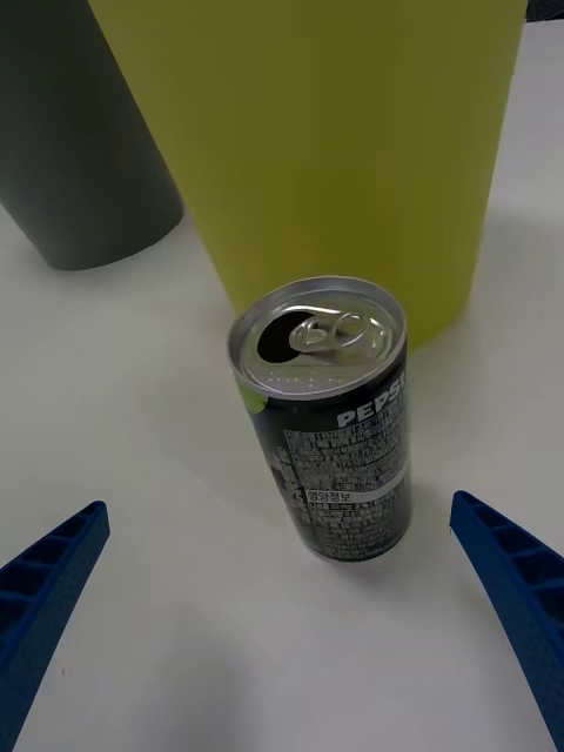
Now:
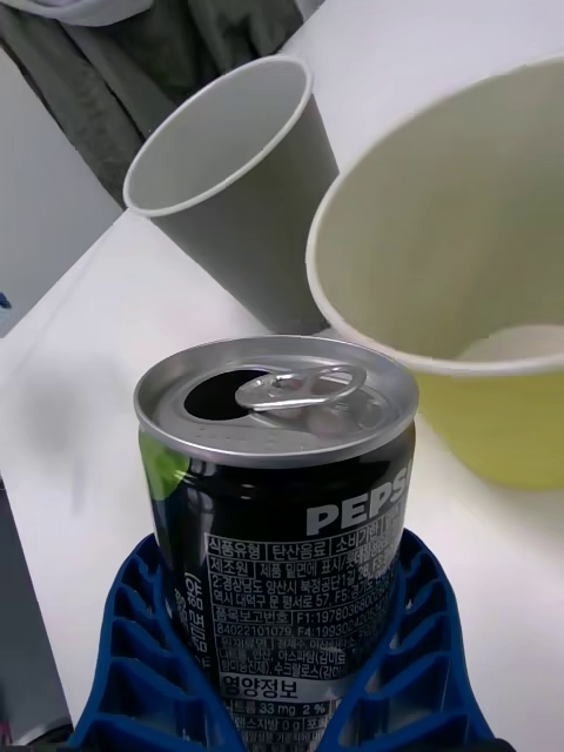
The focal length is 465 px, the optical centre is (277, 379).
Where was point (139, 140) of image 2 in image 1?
out of view
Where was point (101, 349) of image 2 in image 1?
out of view
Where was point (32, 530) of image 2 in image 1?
out of view
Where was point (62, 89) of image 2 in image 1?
out of view
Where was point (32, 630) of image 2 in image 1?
out of view
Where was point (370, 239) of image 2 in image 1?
out of view
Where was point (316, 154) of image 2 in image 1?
out of view
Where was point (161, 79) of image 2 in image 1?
out of view
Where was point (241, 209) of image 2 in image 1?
out of view
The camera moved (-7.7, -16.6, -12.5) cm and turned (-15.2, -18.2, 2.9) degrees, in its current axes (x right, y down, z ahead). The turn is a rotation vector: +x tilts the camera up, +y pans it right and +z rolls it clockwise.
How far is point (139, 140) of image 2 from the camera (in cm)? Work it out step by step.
In image 1: out of view, so can't triangulate
Depth ≈ 118.4 cm
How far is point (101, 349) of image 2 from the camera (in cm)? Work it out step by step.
In image 1: out of view, so can't triangulate
Depth ≈ 74.1 cm
